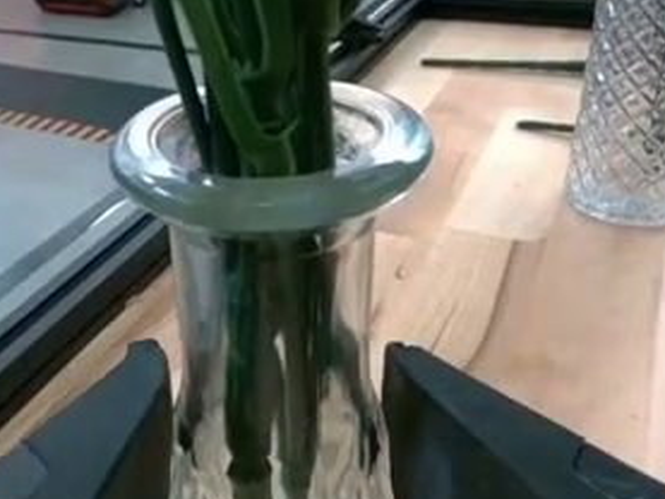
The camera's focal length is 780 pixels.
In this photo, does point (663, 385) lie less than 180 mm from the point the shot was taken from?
No
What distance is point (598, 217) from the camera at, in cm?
36.3 cm
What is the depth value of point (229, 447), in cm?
9.6 cm
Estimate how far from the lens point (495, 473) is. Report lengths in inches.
3.0 in
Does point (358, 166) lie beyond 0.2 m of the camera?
No
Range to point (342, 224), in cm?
8.2 cm
